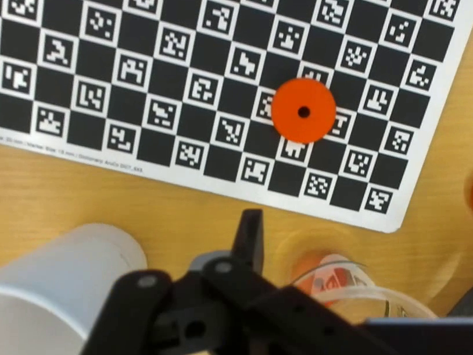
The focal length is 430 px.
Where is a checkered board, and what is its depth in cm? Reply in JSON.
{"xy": [112, 59], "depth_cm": 23.6}
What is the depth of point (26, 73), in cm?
23.6
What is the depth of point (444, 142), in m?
0.273
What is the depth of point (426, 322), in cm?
9.6
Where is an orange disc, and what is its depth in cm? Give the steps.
Pixel: (303, 106)
Opposite edges: (303, 78), (303, 143)
Span in pixels = 143 - 78 = 65 px
Real span: about 3.6 cm
Depth = focal length * real span / span in pixels = 430 * 3.6 / 65 = 23.8 cm
